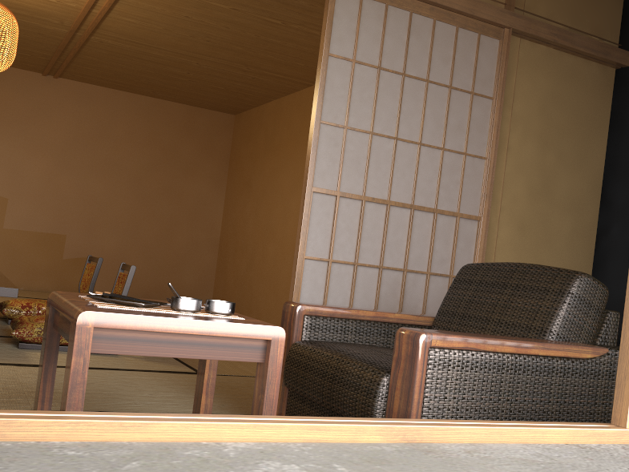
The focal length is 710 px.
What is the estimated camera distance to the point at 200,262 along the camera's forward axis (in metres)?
9.02

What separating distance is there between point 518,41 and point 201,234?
5.99 metres

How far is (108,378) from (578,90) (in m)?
2.85

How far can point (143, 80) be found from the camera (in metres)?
7.86

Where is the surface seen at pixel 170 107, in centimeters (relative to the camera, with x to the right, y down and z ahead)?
(-180, -159, 880)

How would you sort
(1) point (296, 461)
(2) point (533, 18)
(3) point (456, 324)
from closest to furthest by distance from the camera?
(1) point (296, 461), (3) point (456, 324), (2) point (533, 18)

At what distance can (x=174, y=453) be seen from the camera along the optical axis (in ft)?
3.29

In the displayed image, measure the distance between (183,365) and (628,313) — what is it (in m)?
2.98

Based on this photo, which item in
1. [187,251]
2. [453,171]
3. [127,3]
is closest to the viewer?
[453,171]

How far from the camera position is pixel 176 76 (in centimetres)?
752

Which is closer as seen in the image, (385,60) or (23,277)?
(385,60)

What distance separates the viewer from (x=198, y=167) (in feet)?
29.5

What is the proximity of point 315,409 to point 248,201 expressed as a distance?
6.18 meters

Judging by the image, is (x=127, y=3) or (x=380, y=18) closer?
(x=380, y=18)

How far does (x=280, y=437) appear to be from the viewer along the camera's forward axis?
3.80 feet

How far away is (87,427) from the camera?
101 centimetres

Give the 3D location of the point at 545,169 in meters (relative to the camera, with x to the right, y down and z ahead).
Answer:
(1.19, -0.34, 3.75)

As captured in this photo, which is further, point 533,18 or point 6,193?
point 6,193

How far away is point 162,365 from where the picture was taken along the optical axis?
4019mm

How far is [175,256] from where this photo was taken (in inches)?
349

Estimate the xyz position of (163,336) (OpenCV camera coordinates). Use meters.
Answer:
(-0.37, 0.25, 1.73)

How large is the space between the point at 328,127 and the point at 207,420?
9.25ft

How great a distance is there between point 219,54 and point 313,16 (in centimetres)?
153
